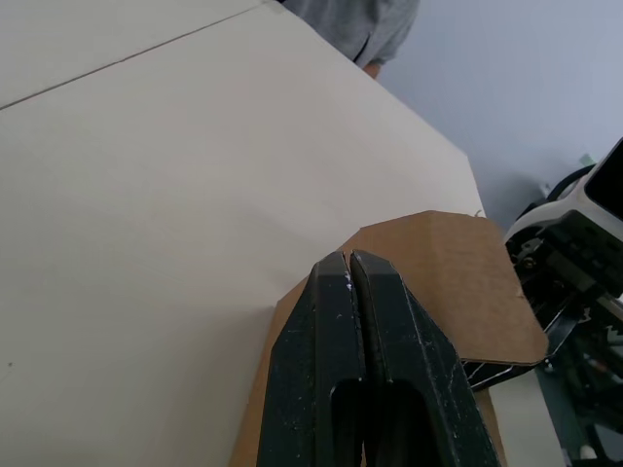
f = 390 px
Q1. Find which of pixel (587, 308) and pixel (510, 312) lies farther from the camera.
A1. pixel (587, 308)

